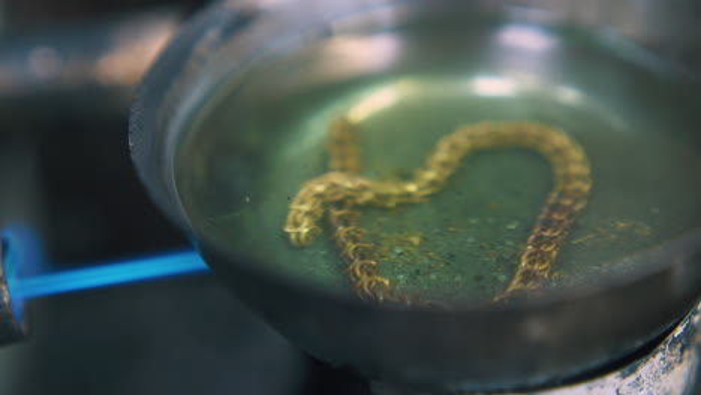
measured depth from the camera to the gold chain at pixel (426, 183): 23.6 centimetres
